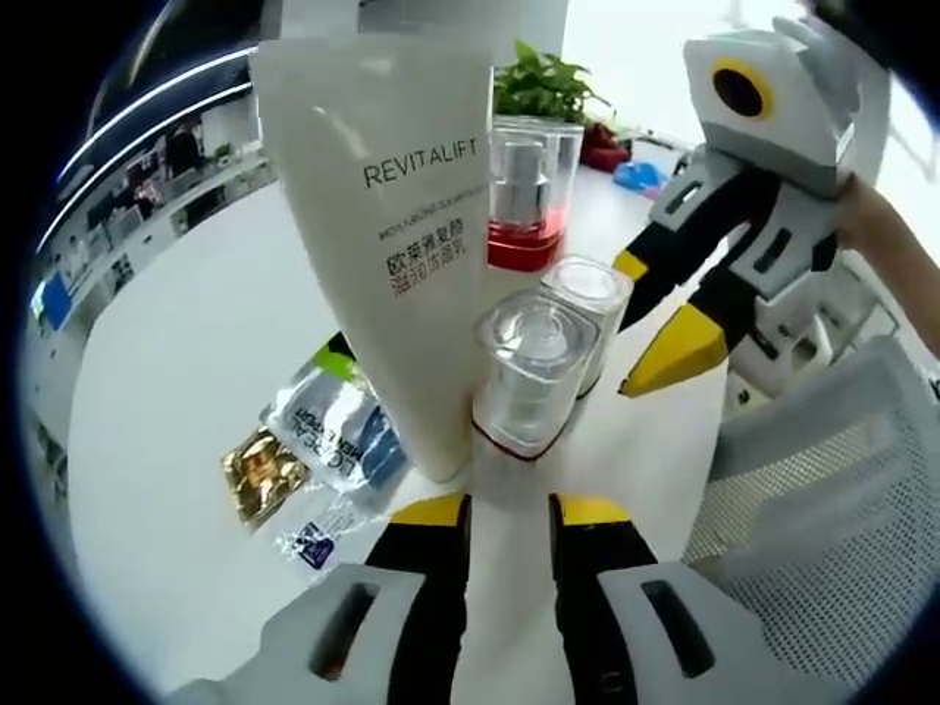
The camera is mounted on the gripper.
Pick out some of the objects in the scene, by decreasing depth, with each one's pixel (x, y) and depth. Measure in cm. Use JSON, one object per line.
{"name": "dark red object", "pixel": [601, 150], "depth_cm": 66.8}
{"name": "blue plastic bag", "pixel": [644, 178], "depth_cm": 57.0}
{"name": "silver green snack packet", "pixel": [329, 416], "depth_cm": 18.5}
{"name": "gold foil packet", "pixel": [262, 473], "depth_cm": 15.0}
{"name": "small clear plastic packet", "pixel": [319, 528], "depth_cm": 13.7}
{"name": "dark red object", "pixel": [532, 248], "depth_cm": 9.5}
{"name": "clear plastic bottle", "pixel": [599, 293], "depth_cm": 9.1}
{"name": "clear red container", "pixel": [533, 160], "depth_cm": 8.1}
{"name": "clear plastic bottle", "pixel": [539, 348], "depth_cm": 7.1}
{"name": "white cosmetic tube", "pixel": [378, 147], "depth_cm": 4.0}

